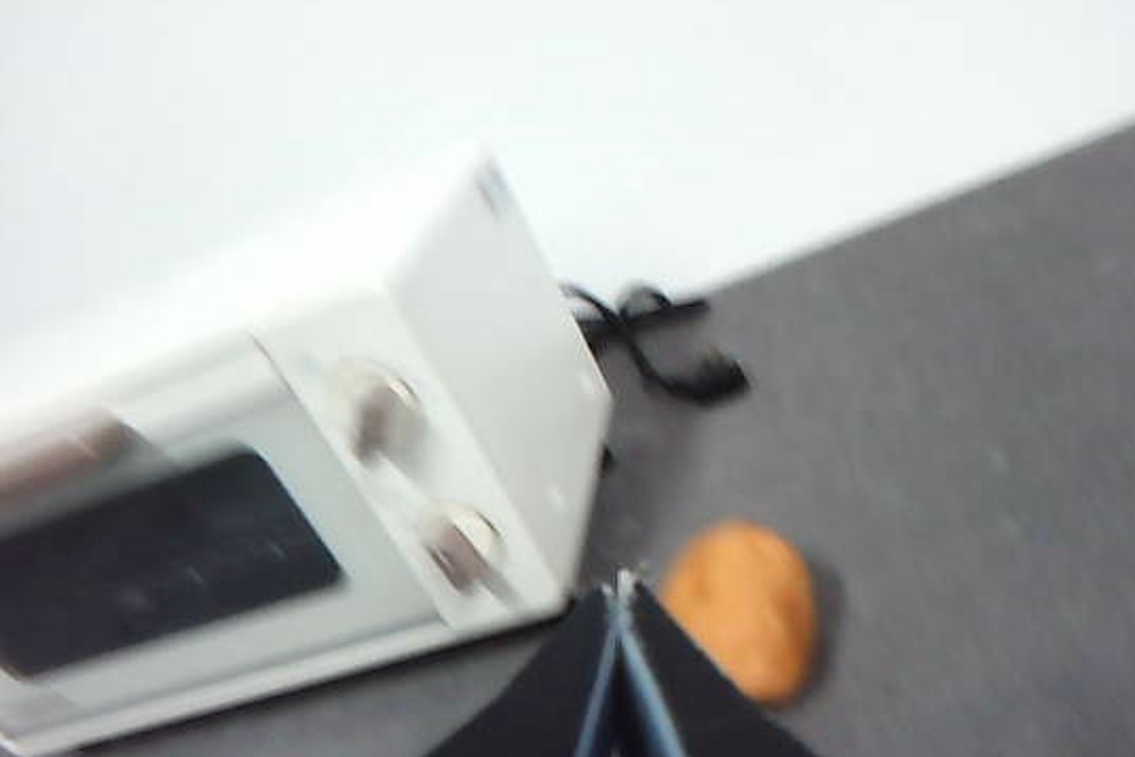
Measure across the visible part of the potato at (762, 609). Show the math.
Actual size: about 7.6 cm
Edges: (691, 538), (821, 668)
Size in the image = sqrt((821 - 691)^2 + (668 - 538)^2) = 184 px
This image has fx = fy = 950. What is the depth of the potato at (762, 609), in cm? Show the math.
Depth = focal length * actual size / size in the image = 950 * 7.6 / 184 = 39.2 cm
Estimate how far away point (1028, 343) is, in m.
0.537
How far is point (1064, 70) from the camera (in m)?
0.719
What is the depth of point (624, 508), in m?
0.562
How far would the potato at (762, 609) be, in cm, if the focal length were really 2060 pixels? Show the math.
Depth = focal length * actual size / size in the image = 2060 * 7.6 / 184 = 85.1 cm
